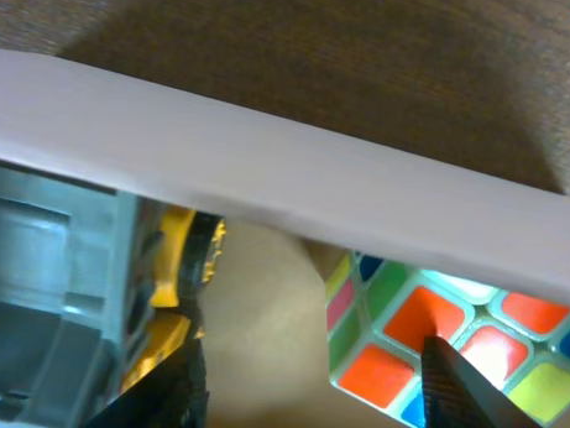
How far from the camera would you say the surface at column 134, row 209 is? 0.083 m.
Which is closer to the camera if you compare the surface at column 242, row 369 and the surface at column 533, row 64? The surface at column 533, row 64.
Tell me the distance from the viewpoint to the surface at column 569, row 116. 0.132 m.
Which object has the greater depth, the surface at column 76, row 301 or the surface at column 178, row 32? The surface at column 178, row 32.
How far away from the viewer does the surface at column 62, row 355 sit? 0.088 m.
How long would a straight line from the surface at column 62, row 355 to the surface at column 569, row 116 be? 0.164 m.
